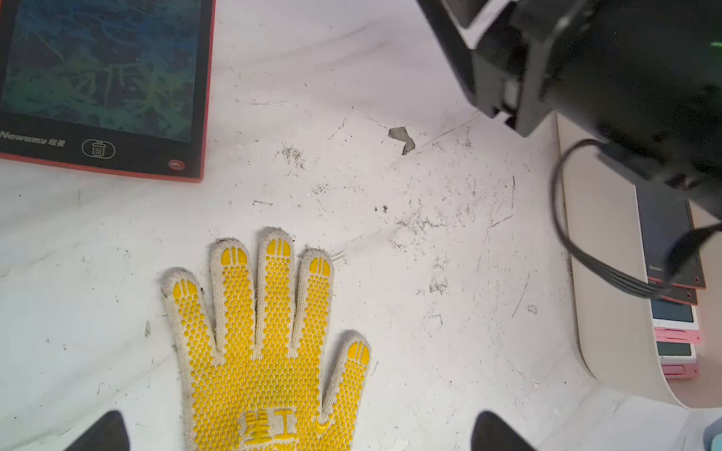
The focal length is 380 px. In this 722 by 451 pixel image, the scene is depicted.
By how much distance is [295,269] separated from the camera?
301 millimetres

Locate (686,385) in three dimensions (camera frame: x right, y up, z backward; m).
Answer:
(0.385, -0.179, -0.518)

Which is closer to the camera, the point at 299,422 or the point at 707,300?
the point at 299,422

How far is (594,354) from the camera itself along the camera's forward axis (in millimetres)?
446

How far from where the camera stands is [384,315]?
1.109 feet

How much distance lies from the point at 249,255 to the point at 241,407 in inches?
3.98

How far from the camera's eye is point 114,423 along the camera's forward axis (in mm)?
82

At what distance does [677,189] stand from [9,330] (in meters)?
0.330

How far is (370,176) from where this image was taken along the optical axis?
355 mm

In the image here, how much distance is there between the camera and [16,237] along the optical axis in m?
0.208

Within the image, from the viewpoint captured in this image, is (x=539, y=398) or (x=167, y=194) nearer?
(x=167, y=194)

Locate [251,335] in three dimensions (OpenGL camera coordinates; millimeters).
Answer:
(-81, -75, -267)

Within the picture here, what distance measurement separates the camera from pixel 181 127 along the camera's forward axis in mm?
268

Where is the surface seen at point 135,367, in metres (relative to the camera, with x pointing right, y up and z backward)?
(-0.149, -0.088, -0.232)

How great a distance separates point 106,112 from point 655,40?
0.960 ft

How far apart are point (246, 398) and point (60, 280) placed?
144 mm

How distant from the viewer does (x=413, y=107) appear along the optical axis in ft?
1.303

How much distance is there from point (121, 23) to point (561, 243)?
0.488 metres

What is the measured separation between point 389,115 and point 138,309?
0.274 metres

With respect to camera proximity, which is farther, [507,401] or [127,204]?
[507,401]

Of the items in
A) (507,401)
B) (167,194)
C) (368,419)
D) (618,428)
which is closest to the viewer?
(167,194)

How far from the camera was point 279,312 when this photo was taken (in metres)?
0.277

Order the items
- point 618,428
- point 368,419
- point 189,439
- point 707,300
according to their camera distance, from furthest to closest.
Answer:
point 707,300 > point 618,428 > point 368,419 > point 189,439
